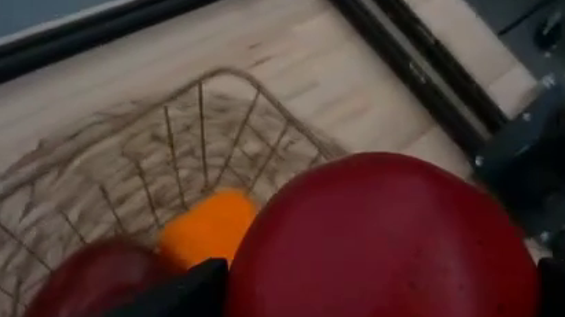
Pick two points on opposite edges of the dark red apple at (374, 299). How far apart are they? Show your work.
Actual size ≈ 6.4 cm
Edges: (227, 299), (539, 299)
Size in pixels = 539 - 227 = 312 px
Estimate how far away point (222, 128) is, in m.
0.410
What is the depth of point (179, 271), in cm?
29.5
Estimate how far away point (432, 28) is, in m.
0.564
